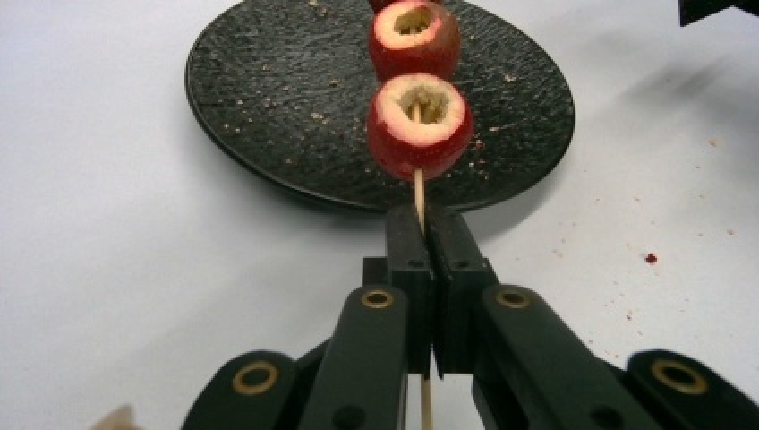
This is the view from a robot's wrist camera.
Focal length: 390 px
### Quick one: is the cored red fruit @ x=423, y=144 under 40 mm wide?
yes

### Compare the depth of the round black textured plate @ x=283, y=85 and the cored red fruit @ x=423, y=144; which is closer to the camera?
The nearer one is the cored red fruit.

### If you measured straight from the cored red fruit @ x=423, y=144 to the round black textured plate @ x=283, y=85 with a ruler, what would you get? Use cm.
They're about 14.5 cm apart.

